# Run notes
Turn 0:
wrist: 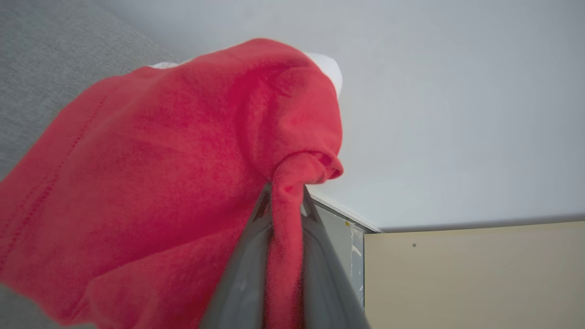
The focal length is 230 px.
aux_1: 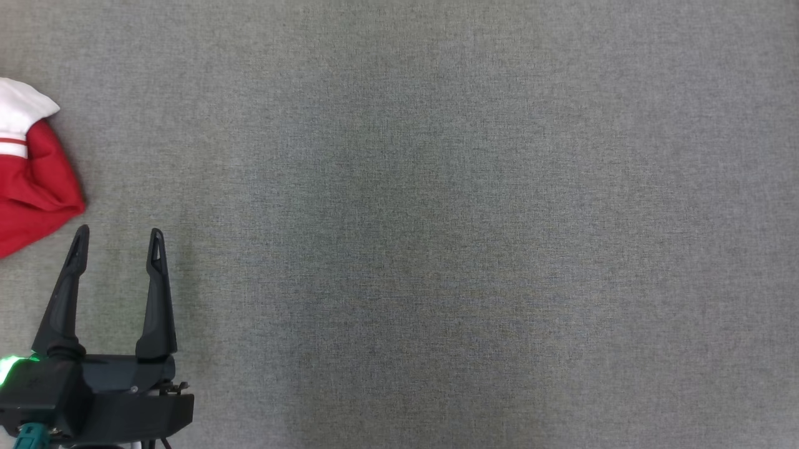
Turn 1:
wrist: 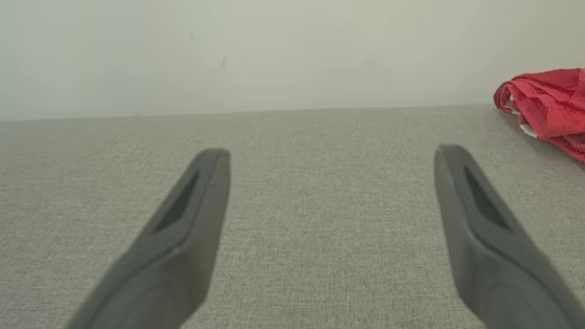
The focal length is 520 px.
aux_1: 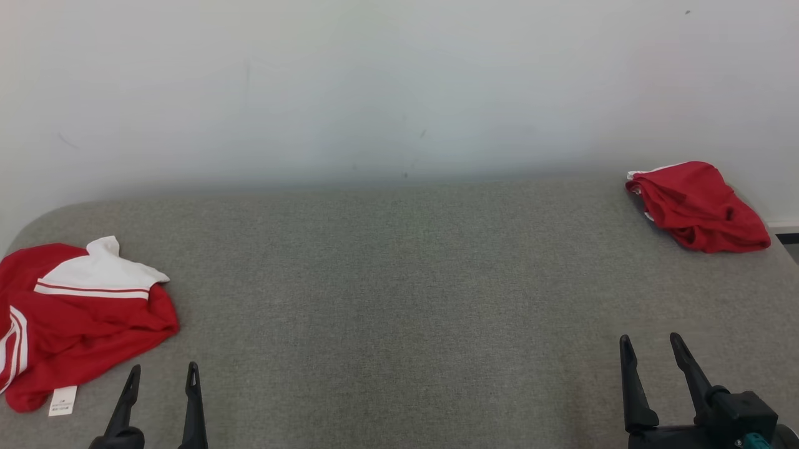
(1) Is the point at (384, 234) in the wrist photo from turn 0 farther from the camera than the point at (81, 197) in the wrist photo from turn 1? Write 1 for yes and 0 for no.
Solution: 1
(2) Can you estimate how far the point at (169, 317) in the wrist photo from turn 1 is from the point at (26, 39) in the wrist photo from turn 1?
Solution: 66.0 cm
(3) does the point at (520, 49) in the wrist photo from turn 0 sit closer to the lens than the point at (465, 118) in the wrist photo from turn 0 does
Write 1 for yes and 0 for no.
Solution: 1
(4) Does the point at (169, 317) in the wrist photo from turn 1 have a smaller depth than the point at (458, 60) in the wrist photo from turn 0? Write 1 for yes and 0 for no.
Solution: 1
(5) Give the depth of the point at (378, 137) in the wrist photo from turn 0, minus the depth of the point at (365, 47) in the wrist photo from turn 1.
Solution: -17.4 cm
